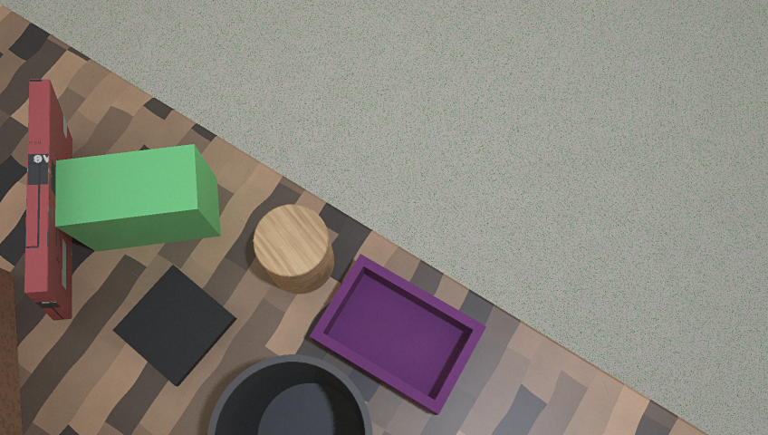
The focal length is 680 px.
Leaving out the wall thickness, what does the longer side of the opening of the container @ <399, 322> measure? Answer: 8.6 cm
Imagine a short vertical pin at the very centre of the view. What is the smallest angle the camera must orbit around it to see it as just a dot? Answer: 17 degrees
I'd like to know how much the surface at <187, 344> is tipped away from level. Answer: 0 degrees
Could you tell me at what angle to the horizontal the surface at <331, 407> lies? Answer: 0 degrees
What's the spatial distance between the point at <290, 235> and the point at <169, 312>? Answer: 11.3 cm
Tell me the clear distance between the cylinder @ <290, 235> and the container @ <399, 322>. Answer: 1.5 cm
